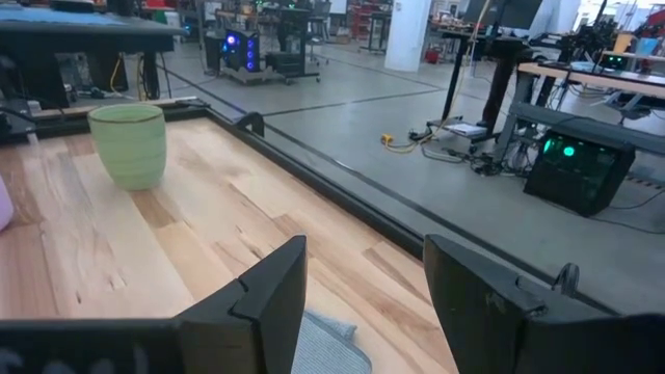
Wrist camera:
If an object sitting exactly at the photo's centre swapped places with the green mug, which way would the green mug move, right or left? Right
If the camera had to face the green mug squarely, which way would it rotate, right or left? Left
